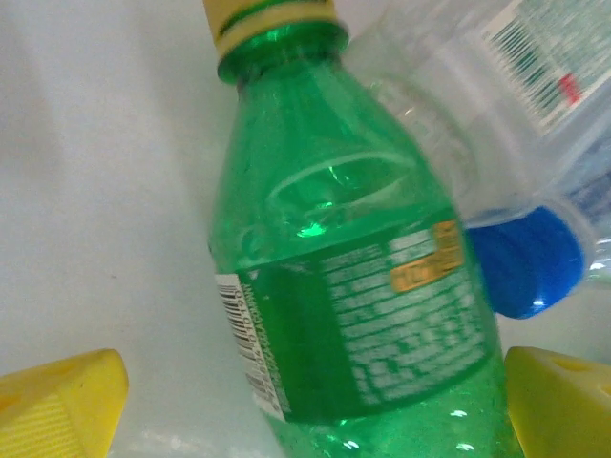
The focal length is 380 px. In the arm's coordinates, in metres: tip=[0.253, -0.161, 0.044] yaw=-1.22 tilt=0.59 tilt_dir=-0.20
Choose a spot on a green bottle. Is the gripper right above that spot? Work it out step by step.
Green bottle: pixel (345, 305)
Spot straight below the gripper: (312, 368)
Error right in the picture ≈ -0.005 m (measured in the arm's xy plane; from this camera angle, the point appears right of the landing spot)
Error up in the picture ≈ 0.021 m
Picture right, in the arm's axes = (cos(yaw), sin(yaw)) = (cos(-1.22), sin(-1.22)) = (0.344, -0.939)
Picture up, in the arm's axes = (-sin(yaw), cos(yaw)) = (0.939, 0.344)
Move = error right × picture right + error up × picture up = -0.005 × (0.344, -0.939) + 0.021 × (0.939, 0.344) = (0.018, 0.012) m
Goal = tip + move = (0.253, -0.161) + (0.018, 0.012) = (0.271, -0.149) m
Distance to move = √(0.018² + 0.012²) = 0.022 m
Lined up (within 0.02 m)? 0.022 ≥ 0.02, so no
